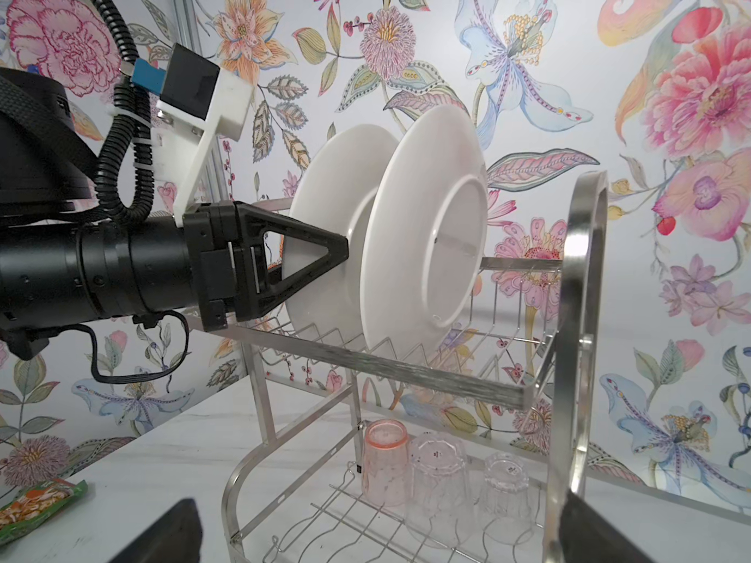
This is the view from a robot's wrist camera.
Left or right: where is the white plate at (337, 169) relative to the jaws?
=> Left
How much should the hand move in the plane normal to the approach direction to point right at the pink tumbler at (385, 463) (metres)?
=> Right by 0.015 m, down by 0.276 m
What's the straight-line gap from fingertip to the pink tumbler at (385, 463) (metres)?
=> 0.381 m
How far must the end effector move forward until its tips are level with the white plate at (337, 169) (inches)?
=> 9.0 in
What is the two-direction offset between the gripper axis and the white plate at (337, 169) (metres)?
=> Left by 0.026 m, up by 0.052 m
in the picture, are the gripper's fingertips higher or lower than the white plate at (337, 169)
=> Lower
